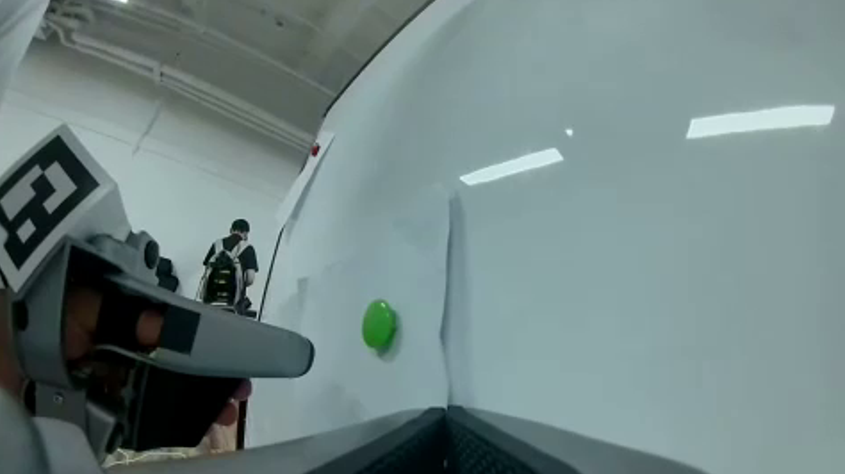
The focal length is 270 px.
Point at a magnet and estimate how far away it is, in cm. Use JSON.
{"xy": [378, 326], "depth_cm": 15.2}
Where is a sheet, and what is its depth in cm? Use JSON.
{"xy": [412, 373], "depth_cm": 13.5}
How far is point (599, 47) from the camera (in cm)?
10.0
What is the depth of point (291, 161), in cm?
294.0
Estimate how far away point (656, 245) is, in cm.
7.2
